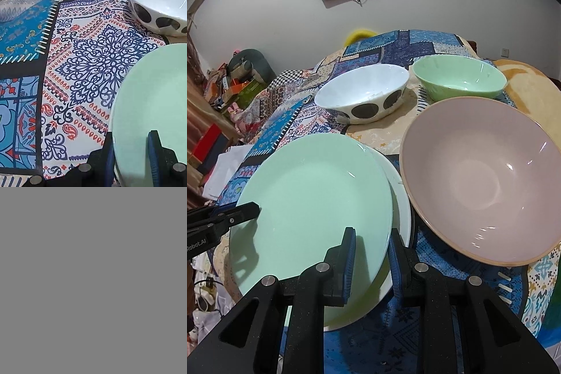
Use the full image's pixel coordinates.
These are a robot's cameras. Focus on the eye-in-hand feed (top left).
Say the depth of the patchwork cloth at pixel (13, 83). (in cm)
20.3 centimetres.
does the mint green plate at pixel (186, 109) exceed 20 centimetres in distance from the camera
No.
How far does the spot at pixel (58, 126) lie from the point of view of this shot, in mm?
172 millimetres.
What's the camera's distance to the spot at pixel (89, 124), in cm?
16.9 centimetres.
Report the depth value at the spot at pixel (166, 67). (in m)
0.142 metres.
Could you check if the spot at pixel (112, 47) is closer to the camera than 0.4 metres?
Yes.
